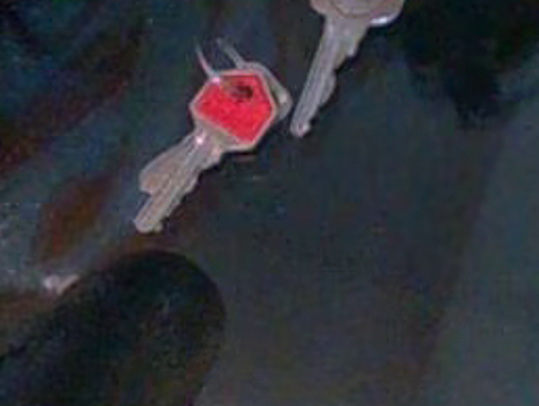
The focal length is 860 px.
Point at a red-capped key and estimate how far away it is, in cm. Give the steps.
Location: (241, 101)
Endpoints: (142, 189), (258, 65)
Size in the image = sqrt((258 - 142)**2 + (189 - 65)**2) = 170 px
True size ~ 4.7 cm
Distance = focal length * true size / size in the image = 860 * 4.7 / 170 = 23.8 cm
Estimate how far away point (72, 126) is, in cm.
24.8
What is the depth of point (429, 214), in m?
0.240
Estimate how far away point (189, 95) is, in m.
0.247
